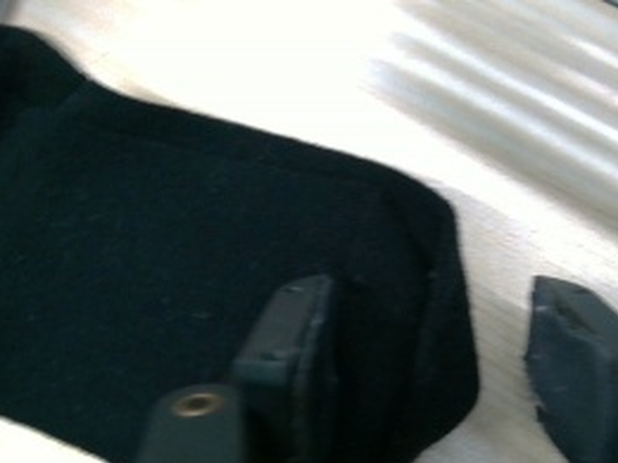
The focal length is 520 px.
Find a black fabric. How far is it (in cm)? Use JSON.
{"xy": [103, 219], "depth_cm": 12.5}
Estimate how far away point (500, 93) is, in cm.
12.3
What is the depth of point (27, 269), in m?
0.128
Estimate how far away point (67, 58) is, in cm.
13.8
